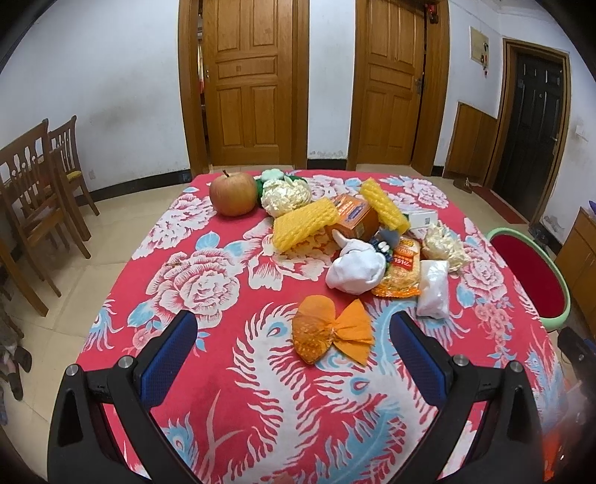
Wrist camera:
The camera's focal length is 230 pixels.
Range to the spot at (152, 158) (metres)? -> Approx. 1.59 m
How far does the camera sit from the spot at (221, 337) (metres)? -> Approx. 0.18 m
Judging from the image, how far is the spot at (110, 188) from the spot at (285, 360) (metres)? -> Approx. 2.42 m
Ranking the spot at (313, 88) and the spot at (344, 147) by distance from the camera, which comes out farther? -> The spot at (344, 147)
